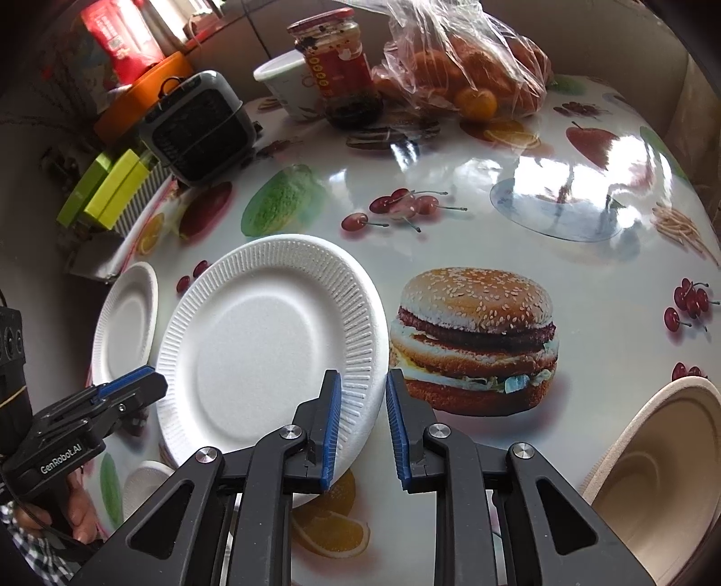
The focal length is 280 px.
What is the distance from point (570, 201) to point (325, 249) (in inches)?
7.06

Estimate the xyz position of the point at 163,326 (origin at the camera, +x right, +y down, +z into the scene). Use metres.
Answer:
(-0.185, 0.018, 0.214)

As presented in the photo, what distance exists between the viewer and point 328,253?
15.8 centimetres

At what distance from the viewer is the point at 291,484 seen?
63 millimetres

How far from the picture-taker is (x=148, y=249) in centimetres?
28.6

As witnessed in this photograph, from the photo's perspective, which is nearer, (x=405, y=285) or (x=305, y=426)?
(x=305, y=426)

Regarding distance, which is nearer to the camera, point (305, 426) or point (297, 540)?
point (305, 426)

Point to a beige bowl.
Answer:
(658,487)

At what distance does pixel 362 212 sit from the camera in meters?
0.193

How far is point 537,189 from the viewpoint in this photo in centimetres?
16.1

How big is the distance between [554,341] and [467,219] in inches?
3.72

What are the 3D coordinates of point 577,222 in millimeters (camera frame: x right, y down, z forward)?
(150, -58, 142)

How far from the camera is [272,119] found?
32.7 centimetres

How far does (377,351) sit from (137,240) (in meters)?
0.416

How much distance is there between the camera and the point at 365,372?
125 millimetres

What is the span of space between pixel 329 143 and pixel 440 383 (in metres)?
0.247

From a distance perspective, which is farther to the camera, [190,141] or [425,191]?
[190,141]

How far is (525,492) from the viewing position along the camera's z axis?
4.8cm
